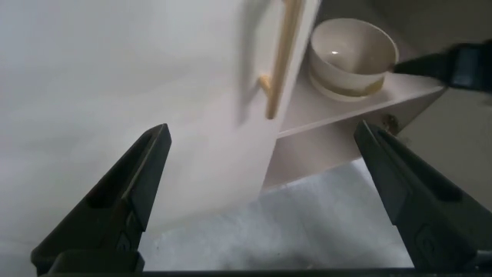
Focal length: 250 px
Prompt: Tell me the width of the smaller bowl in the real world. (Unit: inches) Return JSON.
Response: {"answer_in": 5.7}

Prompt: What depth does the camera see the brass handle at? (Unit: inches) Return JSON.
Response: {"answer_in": 8.8}

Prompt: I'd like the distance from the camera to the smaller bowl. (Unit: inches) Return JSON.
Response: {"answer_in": 18.8}

